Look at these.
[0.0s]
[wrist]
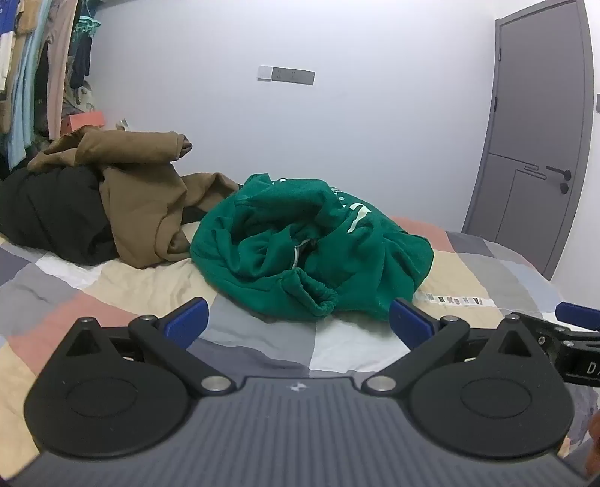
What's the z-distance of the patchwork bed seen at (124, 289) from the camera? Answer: 37.4 centimeters
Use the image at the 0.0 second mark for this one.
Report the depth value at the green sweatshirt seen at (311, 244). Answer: 44.7 centimeters
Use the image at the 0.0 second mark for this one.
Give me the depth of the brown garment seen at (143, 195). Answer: 49.1 centimeters
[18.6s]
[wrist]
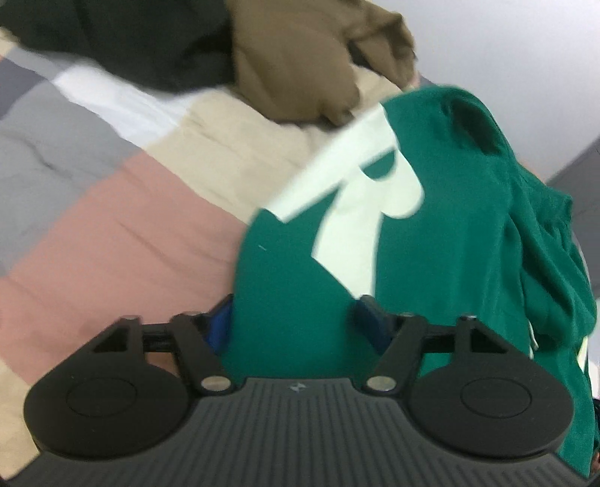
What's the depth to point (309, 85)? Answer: 22.7 centimeters
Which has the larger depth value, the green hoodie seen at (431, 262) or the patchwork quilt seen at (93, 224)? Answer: the green hoodie
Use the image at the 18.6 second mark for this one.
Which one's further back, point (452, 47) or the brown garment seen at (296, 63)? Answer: point (452, 47)
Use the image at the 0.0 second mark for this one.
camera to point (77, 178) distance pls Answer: 42.7 centimeters
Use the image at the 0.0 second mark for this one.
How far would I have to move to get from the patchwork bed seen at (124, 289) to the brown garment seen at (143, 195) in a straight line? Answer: 20.5 centimeters
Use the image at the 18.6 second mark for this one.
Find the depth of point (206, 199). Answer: 20.6 centimeters
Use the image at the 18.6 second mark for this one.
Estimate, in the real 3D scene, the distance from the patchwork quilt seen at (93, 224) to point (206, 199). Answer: 9.0 centimeters
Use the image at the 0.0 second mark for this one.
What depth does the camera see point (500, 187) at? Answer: 145.9 centimeters
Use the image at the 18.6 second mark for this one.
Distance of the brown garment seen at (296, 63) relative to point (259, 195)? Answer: 12.3 centimeters
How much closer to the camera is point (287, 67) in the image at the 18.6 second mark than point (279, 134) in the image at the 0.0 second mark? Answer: 139.5 centimeters
